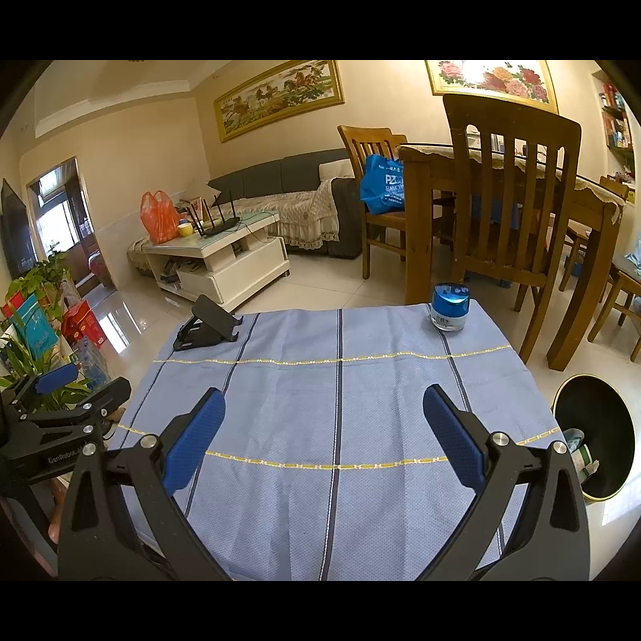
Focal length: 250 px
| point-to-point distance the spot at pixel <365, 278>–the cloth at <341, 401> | 50 inches |
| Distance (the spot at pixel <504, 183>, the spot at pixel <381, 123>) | 70 inches |
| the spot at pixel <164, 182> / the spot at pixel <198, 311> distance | 132 inches |
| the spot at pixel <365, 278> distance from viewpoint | 58 inches |
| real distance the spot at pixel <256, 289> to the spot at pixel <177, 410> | 47 inches |
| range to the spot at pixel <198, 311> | 16 inches |
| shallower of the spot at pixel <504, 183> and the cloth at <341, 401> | The cloth at <341, 401> |
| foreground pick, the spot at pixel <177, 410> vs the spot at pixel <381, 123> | The spot at pixel <177, 410> |
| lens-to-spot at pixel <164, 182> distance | 96 inches |
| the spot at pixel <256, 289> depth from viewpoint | 57 inches |
